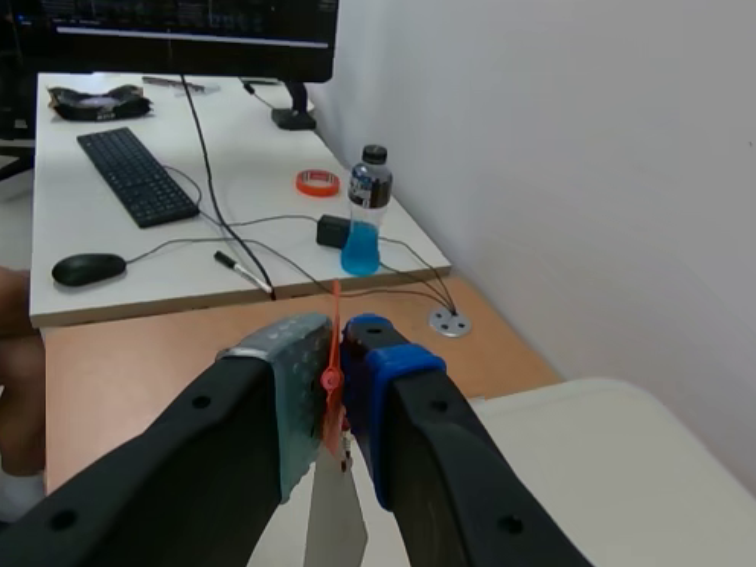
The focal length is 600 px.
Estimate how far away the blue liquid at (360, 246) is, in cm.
105.0
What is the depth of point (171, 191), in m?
1.130
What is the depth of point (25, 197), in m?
2.283
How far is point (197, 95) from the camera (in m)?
1.559
